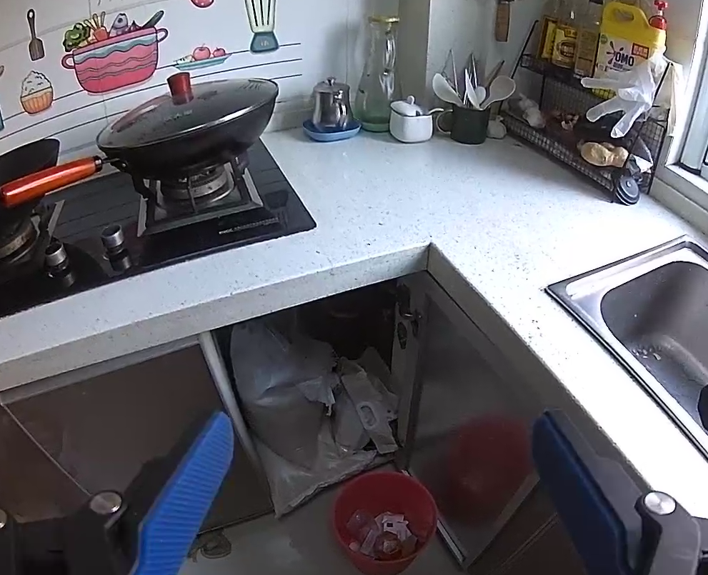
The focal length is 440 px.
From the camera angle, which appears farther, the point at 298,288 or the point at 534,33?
the point at 534,33

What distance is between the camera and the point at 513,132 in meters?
0.931

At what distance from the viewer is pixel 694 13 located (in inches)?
19.27

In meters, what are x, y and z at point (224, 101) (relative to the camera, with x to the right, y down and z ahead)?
(-0.196, -0.277, 0.591)

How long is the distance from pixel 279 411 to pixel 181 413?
24.7 cm

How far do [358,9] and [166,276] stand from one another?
72.9cm

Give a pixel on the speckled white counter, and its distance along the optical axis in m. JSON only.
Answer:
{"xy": [444, 212], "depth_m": 0.656}

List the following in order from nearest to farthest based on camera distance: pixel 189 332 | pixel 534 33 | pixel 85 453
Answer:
pixel 189 332
pixel 85 453
pixel 534 33

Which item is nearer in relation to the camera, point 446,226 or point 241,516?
point 446,226

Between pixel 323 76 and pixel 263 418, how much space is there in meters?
0.766

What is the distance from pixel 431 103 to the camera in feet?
2.896

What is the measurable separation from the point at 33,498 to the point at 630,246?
3.821 feet

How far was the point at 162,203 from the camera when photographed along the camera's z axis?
0.669m

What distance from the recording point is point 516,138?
936 mm

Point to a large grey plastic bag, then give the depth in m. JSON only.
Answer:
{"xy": [293, 391], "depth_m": 0.835}

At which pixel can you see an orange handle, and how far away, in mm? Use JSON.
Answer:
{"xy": [53, 182], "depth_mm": 471}

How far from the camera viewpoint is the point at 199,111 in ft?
1.860

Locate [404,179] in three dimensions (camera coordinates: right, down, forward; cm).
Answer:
(8.8, -18.8, 74.1)

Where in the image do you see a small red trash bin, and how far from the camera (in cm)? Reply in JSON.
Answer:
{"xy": [384, 523], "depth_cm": 93.7}

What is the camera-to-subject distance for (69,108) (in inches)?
28.30

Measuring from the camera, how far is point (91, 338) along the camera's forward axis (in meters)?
0.464

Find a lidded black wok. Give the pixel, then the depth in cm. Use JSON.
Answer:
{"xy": [190, 119], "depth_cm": 54.5}
